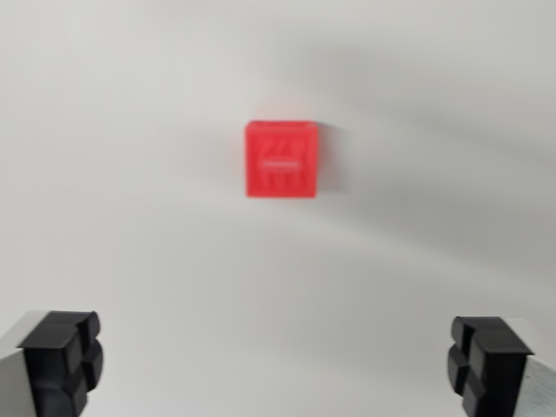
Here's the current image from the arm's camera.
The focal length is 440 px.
the spot at <487, 312> depth (from camera): 0.418m
the spot at <428, 268> or the spot at <307, 151> farther away: the spot at <428, 268>
depth reading for the spot at <503, 120>: 0.367m
sensor-to-spot at <185, 297> distance: 0.413m
the spot at <136, 115> z distance from camera: 0.365m
the spot at <193, 337> depth estimate: 0.426m
